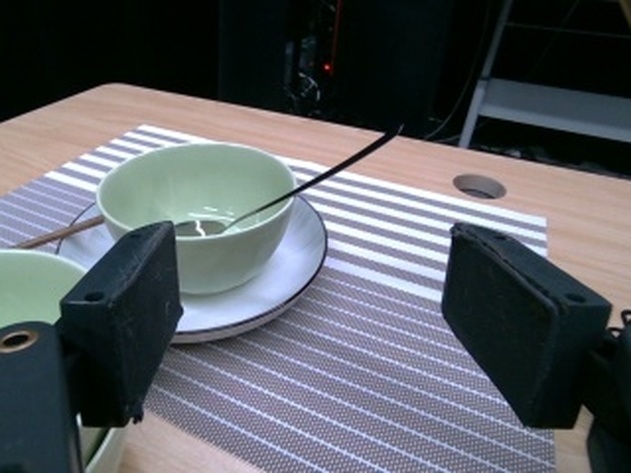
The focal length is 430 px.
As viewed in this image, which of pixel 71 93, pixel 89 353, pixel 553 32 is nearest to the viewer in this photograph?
pixel 89 353

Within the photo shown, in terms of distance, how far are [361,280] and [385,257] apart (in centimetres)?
3.5

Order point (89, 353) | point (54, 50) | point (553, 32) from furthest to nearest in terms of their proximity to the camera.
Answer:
point (553, 32)
point (54, 50)
point (89, 353)

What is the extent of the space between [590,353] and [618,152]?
87.65 inches

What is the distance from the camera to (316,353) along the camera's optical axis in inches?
9.94

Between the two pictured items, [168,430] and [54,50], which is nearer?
[168,430]

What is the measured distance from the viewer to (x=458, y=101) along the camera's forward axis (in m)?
1.92

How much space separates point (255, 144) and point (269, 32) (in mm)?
1137

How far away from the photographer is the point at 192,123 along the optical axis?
0.52 m

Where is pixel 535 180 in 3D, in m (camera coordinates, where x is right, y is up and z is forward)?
(0.221, 0.057, 0.453)

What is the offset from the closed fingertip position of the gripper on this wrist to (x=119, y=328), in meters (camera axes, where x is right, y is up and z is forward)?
(-0.030, -0.008, -0.046)

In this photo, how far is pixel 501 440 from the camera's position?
220mm

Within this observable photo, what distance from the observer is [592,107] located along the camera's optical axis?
1603mm

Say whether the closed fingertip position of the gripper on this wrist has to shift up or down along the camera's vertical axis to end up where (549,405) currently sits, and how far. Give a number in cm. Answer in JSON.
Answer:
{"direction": "down", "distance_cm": 2.2}

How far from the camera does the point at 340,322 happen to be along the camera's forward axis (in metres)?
0.27

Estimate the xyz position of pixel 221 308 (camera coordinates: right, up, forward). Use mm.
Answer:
(-59, -45, 264)

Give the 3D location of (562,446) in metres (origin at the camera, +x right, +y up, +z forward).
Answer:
(0.121, -0.103, 0.220)

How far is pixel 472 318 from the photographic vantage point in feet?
0.31

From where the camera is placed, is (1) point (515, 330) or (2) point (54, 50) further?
(2) point (54, 50)

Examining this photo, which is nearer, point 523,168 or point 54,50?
point 523,168

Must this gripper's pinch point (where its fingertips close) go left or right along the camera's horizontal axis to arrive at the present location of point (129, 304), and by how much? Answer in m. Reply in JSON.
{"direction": "left", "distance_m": 0.030}

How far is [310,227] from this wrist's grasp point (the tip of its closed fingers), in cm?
20.1

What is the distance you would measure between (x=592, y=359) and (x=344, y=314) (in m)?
0.21

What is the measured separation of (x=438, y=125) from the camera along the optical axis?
1980 mm

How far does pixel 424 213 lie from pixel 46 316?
0.30 meters

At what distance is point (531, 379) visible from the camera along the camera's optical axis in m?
0.08

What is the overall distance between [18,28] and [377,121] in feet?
4.36
